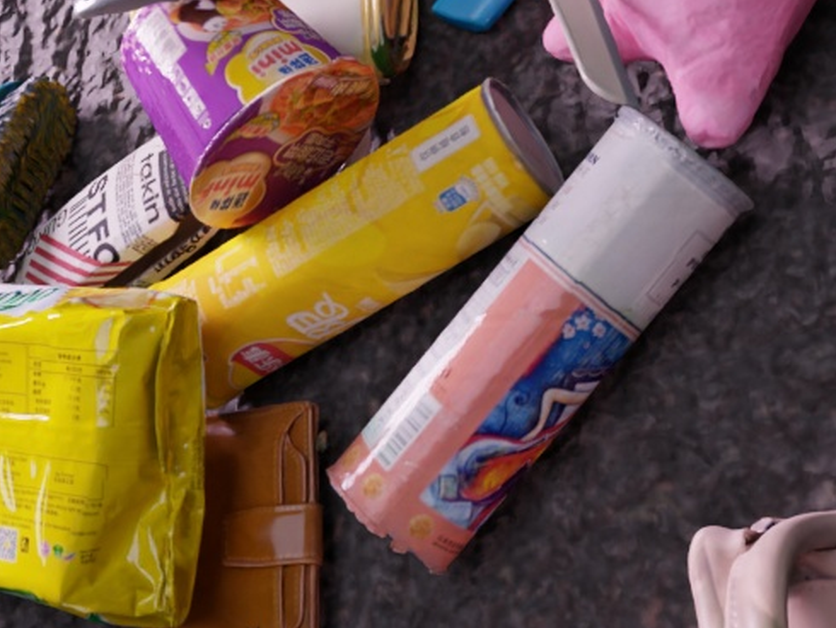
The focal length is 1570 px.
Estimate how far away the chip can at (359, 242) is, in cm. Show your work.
Edges: (201, 342), (537, 134)
Physical size across the line of sight ~ 19.5 cm
Size in pixels = sqrt((537 - 201)**2 + (342 - 134)**2) = 395 px
Distance = focal length * physical size / size in pixels = 1570 * 19.5 / 395 = 77.5 cm
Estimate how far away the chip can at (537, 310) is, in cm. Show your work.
Edges: (691, 150), (378, 537)
Physical size across the line of sight ~ 22.2 cm
Size in pixels = sqrt((691 - 378)**2 + (537 - 150)**2) = 498 px
Distance = focal length * physical size / size in pixels = 1570 * 22.2 / 498 = 70.0 cm
